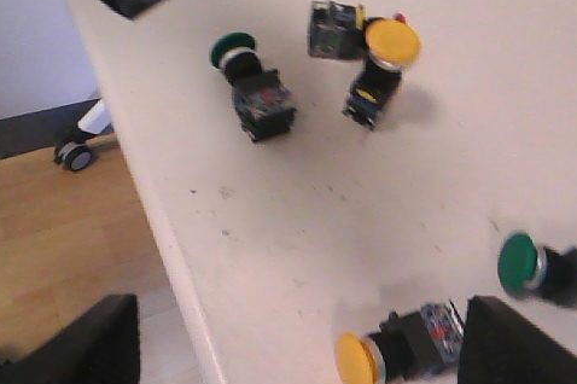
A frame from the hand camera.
Question: Ignore everything else; how wide is the yellow button at (394, 40)?
Answer: 4.1 centimetres

